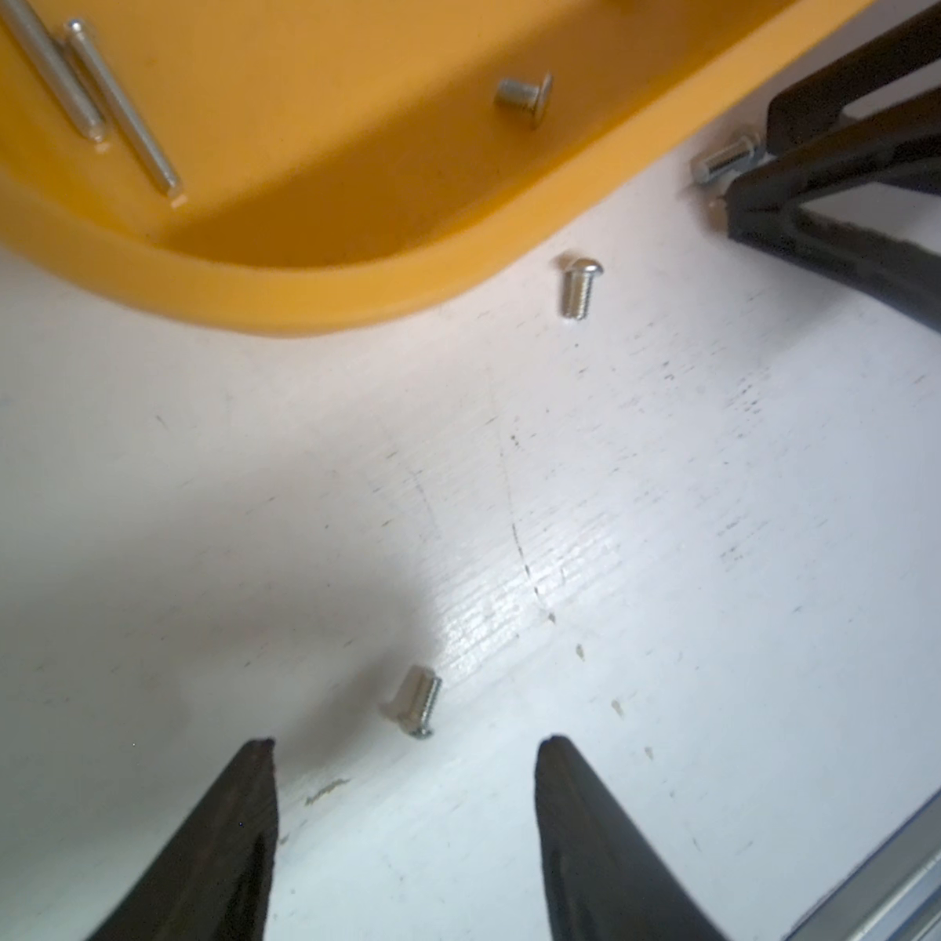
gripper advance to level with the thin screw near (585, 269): 3.0 inches.
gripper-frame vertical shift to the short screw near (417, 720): Down: 0.8 inches.
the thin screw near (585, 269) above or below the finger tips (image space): Above.
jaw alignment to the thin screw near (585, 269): Right: 1.7 inches / up: 2.7 inches.
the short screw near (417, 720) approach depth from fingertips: 1.0 inches.
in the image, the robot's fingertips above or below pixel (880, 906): Above.
